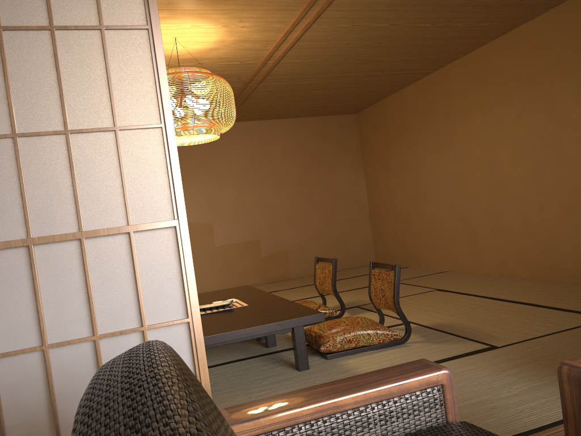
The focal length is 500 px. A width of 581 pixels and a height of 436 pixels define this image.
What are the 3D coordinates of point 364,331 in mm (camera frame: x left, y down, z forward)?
(-499, 699, 3389)

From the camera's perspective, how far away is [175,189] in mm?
1503

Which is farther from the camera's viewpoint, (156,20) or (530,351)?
(530,351)

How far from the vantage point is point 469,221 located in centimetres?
596

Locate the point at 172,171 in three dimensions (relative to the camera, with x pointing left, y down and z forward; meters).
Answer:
(0.35, -0.17, 1.50)

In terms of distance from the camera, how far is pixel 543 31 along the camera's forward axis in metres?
4.62

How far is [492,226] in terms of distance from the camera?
220 inches

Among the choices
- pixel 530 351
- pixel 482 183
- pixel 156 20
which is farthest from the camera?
pixel 482 183

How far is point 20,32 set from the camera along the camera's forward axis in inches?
91.3

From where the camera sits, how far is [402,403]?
126 cm

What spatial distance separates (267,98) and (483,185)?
2.83 metres

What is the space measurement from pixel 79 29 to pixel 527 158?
15.2ft

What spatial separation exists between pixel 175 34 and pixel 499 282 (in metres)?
3.95

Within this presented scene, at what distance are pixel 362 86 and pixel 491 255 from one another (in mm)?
2626

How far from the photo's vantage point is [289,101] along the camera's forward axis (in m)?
6.73

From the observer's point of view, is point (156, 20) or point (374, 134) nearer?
point (156, 20)

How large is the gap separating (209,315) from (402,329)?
1471 mm

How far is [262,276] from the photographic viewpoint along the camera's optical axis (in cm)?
771

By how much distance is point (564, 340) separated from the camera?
10.1 ft

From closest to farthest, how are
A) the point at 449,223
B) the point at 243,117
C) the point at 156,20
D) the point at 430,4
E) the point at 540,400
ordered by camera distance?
the point at 156,20
the point at 540,400
the point at 430,4
the point at 449,223
the point at 243,117

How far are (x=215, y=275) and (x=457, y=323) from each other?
437 cm

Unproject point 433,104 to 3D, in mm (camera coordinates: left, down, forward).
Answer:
(-1790, -1554, 6312)

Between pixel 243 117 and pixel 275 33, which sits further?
pixel 243 117
